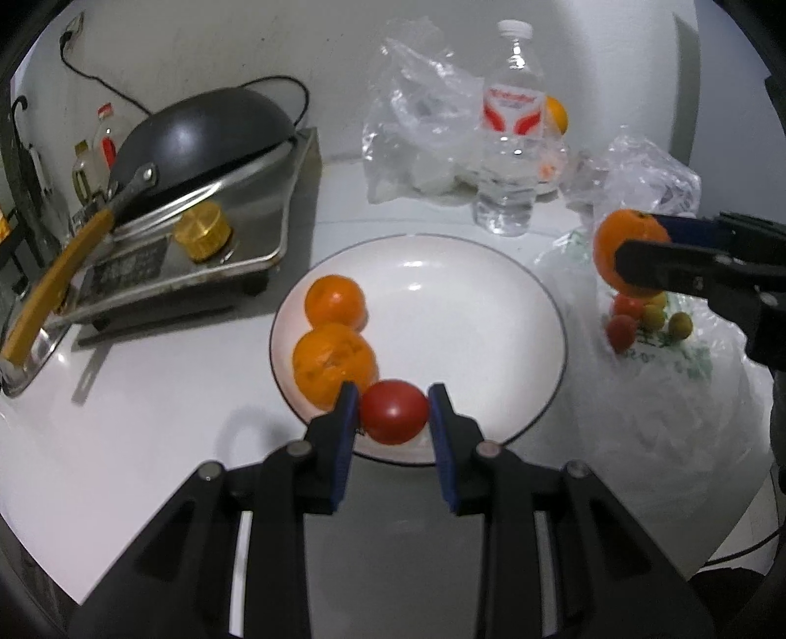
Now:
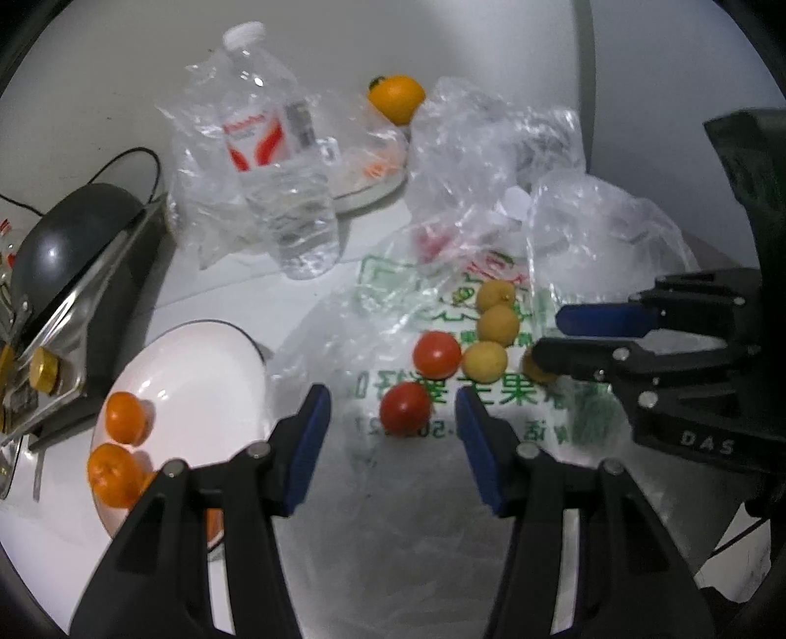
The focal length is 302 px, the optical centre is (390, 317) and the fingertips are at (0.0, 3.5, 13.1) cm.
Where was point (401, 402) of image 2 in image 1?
[622, 327]
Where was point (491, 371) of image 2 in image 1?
[658, 323]
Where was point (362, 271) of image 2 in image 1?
[571, 240]
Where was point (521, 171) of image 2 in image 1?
[661, 205]
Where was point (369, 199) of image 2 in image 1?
[542, 191]
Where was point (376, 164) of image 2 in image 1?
[553, 167]
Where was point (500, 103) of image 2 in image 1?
[660, 156]
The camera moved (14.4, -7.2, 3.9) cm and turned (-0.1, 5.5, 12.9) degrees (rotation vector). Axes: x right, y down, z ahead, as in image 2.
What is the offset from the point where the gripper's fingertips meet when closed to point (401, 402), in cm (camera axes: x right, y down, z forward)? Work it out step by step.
In image 1: (622, 327)
Lens distortion: too large to triangulate
Estimated depth ≈ 14.2 cm
Right of the camera = (x - centre x) · depth / focal length = (401 - 390) · 14.2 / 302 = 0.5 cm
Down from the camera = (y - centre y) · depth / focal length = (402 - 317) · 14.2 / 302 = 4.0 cm
From the fingertips = (right, down, depth) - fingertips = (0.5, 4.0, 14.2) - (0.0, 3.5, 13.1) = (0.5, 0.5, 1.1) cm
Would closing now pinch that exact spot? maybe
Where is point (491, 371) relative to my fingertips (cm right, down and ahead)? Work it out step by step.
In image 1: (658, 323)
Lens distortion: too large to triangulate
Estimated depth ≈ 15.4 cm
Right of the camera ≈ 5.4 cm
Down from the camera ≈ 2.9 cm
From the fingertips = (right, down, depth) - fingertips = (5.4, 2.9, 15.4) - (0.0, 3.5, 13.1) = (5.4, -0.6, 2.3) cm
Would closing now pinch that exact spot? no
